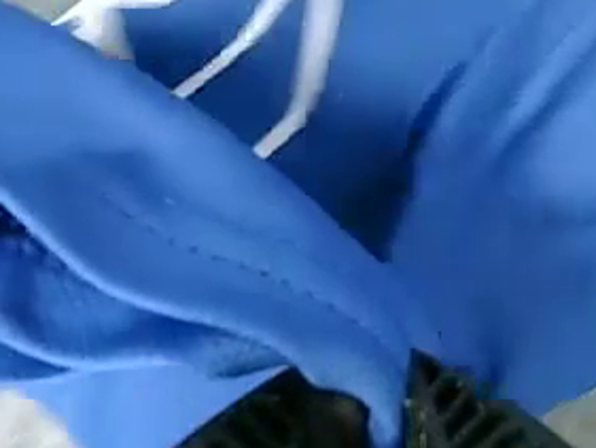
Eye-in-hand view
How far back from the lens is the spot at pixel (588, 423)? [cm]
Its depth is about 22.0 centimeters.

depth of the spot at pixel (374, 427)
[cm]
Roughly 12.4 centimeters from the viewpoint.

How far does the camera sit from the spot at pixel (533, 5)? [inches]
Estimated at 7.3 inches.

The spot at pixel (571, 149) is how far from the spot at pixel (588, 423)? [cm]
It's about 7.1 centimeters.

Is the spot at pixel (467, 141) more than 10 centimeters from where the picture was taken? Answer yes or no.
yes

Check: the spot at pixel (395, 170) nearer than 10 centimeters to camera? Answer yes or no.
no

